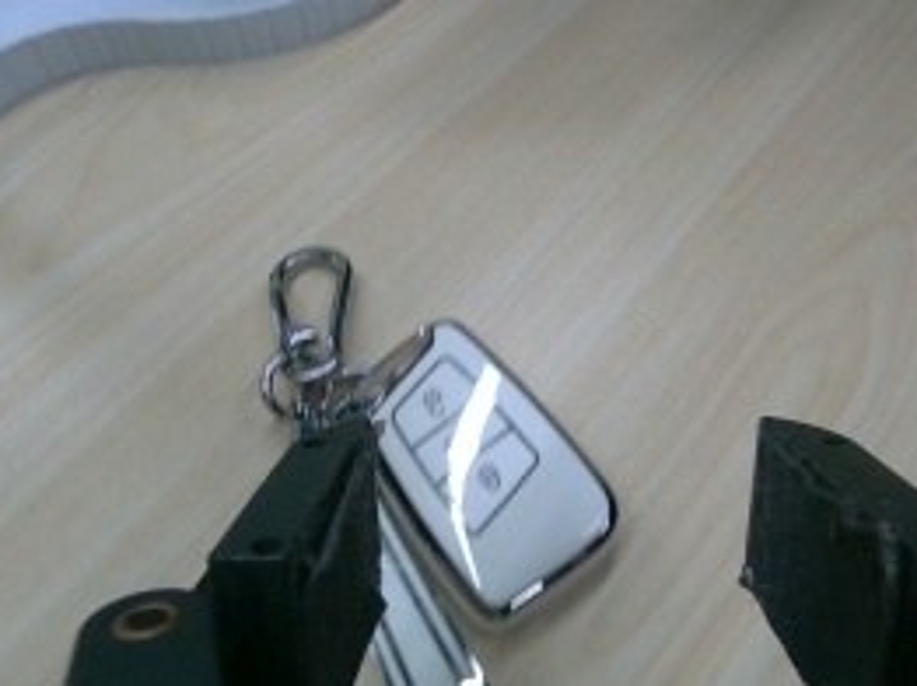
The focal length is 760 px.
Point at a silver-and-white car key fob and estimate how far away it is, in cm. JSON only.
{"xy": [505, 498], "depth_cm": 15.9}
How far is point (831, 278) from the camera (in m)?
0.211
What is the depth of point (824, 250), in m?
0.215
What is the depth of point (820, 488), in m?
0.084
